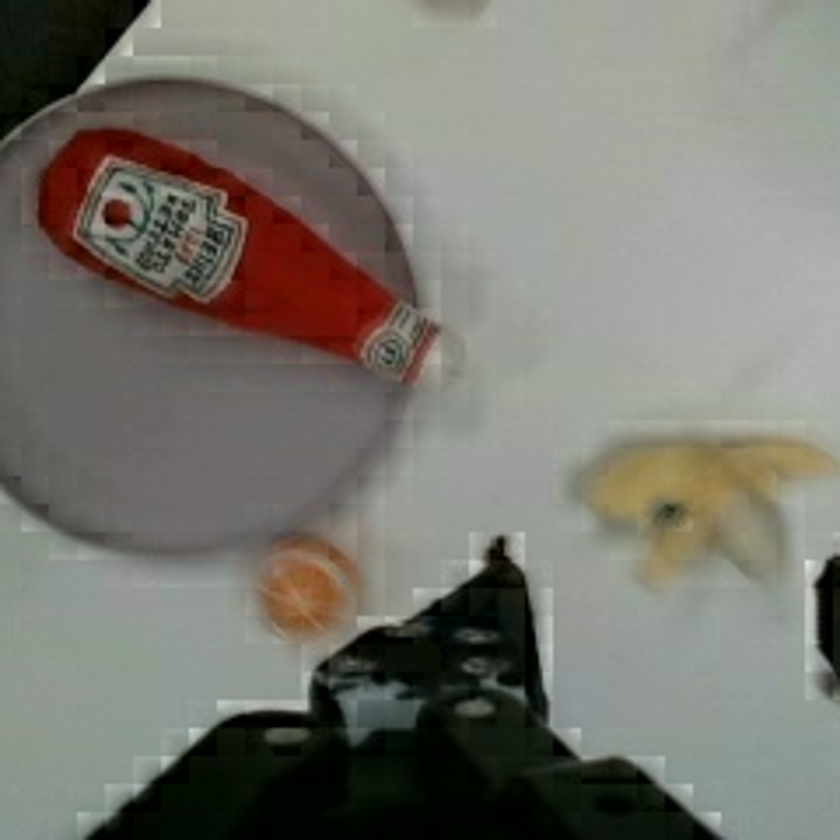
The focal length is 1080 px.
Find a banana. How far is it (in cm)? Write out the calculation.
Position in the image: (705, 495)
Edge pixels: (705, 435), (705, 558)
Apparent span = 558 − 435 = 123 px
Physical span ≈ 6.4 cm
Distance from the camera = focal length × physical span ÷ apparent span = 1080 × 6.4 ÷ 123 = 56.2 cm
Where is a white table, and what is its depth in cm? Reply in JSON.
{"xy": [796, 225], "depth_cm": 56.8}
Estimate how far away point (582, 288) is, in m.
0.567
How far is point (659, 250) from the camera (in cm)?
56.7
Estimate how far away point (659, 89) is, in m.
0.568
